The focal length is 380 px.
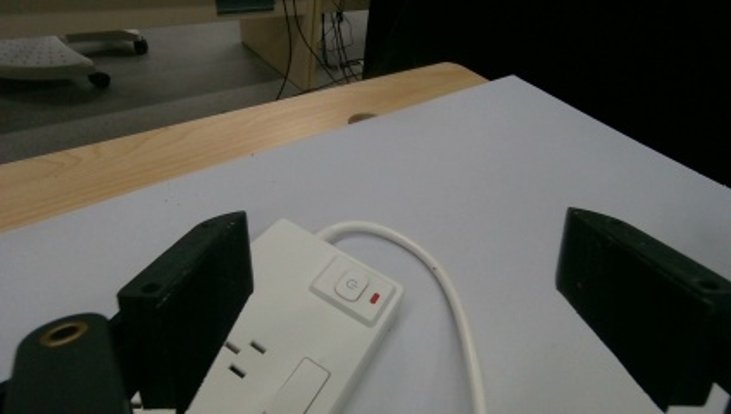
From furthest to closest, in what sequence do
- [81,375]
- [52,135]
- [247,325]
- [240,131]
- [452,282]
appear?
[52,135] > [240,131] > [452,282] > [247,325] > [81,375]

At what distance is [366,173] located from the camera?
1.003 feet

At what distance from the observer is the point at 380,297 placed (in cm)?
19.2

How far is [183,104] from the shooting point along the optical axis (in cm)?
143.1

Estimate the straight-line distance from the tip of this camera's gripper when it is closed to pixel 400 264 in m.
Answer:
0.134

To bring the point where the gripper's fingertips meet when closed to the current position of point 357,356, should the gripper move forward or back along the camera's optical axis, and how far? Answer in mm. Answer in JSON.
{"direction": "forward", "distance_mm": 56}

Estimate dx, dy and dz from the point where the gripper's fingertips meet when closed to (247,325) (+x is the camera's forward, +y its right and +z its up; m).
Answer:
(0.058, -0.064, -0.047)

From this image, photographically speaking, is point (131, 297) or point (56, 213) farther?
point (56, 213)

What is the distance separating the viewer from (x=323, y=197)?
0.277m

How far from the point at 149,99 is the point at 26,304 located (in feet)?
4.854

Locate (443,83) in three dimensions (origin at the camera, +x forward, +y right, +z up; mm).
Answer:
(503, 105, 166)

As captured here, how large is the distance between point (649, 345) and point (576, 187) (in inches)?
12.23

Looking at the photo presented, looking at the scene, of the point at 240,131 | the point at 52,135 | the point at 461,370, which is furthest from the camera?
the point at 52,135

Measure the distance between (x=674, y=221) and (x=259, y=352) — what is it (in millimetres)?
365

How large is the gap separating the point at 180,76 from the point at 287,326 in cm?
171.0

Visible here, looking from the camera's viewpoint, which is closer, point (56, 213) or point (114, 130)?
point (56, 213)

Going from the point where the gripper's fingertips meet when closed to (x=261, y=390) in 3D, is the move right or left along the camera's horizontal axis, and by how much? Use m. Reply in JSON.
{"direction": "left", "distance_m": 0.052}

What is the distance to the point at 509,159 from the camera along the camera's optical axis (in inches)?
14.11

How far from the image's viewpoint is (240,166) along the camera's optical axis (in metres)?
0.286

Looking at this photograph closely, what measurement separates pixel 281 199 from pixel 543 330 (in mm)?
191

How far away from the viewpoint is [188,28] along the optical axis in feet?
6.383

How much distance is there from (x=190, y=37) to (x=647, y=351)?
221.5 centimetres

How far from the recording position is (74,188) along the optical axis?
10.64 inches

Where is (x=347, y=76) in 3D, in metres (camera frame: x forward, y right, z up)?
(1.707, -0.085, 0.596)

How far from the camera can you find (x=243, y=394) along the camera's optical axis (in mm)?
150

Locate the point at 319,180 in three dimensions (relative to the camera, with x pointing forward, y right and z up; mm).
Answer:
(290, -36, 21)

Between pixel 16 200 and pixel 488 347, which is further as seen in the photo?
pixel 16 200
